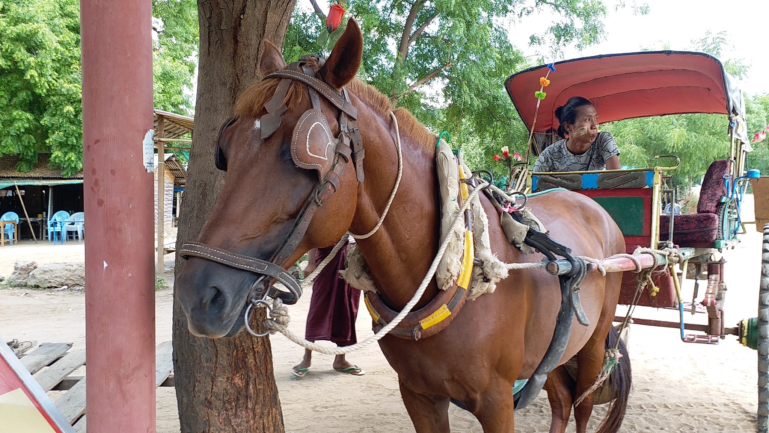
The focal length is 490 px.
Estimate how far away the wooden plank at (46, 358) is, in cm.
311.7
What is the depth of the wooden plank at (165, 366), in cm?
286.9
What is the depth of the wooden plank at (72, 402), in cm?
244.5
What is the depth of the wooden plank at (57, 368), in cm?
291.8
